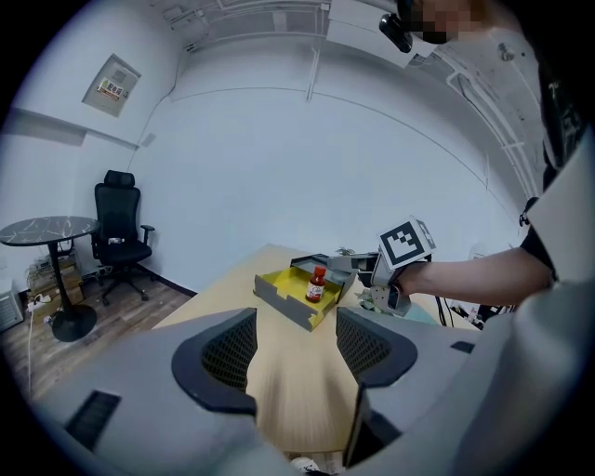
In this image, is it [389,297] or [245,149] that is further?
[245,149]

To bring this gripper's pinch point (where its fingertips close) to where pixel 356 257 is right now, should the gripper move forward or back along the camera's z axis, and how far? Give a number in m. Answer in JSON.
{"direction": "forward", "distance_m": 0.140}

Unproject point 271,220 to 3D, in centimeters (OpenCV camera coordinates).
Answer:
(-21.4, -13.7, 108.2)

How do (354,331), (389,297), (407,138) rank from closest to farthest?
1. (354,331)
2. (389,297)
3. (407,138)

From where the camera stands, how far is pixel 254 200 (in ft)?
3.48

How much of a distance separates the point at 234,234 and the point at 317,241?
2.233ft

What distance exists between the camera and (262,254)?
2.504ft

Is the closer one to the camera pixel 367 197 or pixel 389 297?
pixel 389 297

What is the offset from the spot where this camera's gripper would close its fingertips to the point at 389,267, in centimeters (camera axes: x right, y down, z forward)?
(12.9, -0.9, 7.8)

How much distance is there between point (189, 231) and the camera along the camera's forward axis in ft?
3.64

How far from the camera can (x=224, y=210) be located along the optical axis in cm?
107.8

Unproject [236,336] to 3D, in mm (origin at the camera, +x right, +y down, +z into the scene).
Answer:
(-43, 69, 82)

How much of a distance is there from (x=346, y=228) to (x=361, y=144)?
0.72m

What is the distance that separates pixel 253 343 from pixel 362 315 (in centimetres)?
9.2

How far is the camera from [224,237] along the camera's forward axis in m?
1.11

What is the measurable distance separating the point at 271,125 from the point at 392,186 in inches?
44.83

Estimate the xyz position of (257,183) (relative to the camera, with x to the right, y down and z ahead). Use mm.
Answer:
(-326, -433, 1043)

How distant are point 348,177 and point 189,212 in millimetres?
1415

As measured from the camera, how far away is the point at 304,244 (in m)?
1.10

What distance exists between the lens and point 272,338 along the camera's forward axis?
0.24 metres

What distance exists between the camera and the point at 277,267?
0.62m

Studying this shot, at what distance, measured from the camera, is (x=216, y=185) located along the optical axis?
1049 mm

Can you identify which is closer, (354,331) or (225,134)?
(354,331)

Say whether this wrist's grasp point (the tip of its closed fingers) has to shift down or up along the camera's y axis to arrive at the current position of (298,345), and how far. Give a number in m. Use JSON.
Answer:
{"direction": "down", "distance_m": 0.154}

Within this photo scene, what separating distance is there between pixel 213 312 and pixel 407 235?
1.292ft

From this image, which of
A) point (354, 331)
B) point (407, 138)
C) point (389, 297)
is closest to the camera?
point (354, 331)

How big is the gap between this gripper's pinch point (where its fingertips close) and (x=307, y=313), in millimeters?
202
